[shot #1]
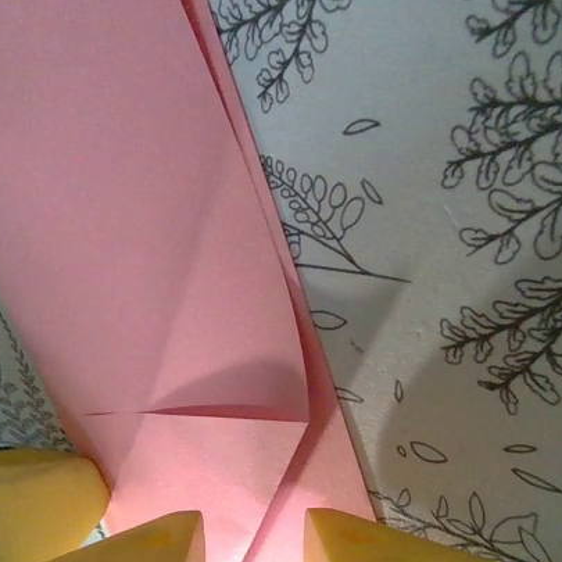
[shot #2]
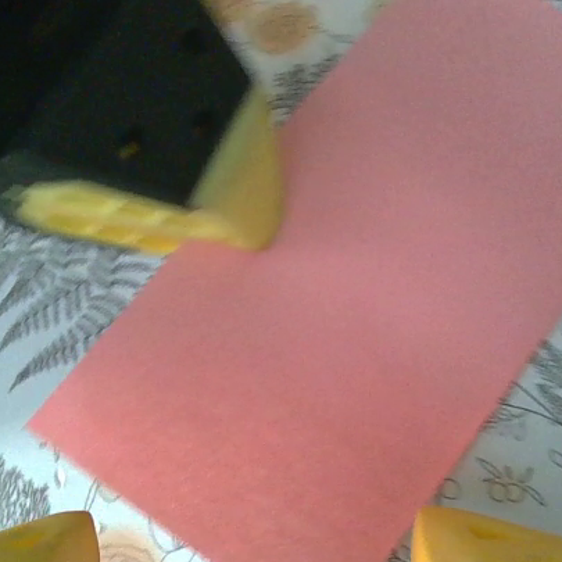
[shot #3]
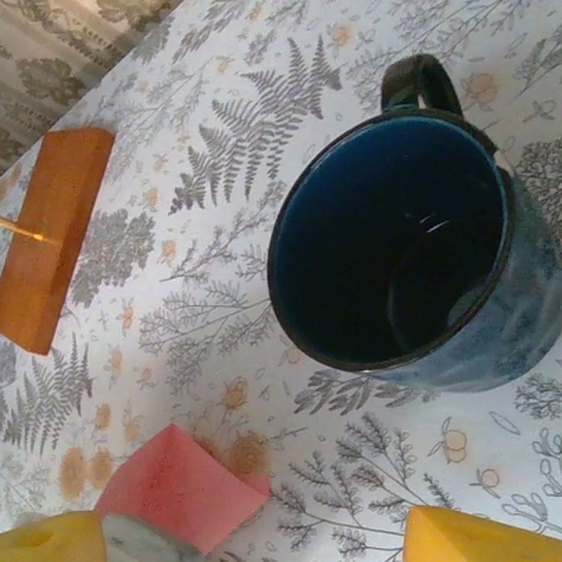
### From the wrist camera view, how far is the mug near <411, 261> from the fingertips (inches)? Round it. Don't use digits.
Seven inches.

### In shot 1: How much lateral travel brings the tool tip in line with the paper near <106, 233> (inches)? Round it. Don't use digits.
Left one inch.

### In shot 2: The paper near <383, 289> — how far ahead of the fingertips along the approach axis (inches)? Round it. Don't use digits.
Three inches.

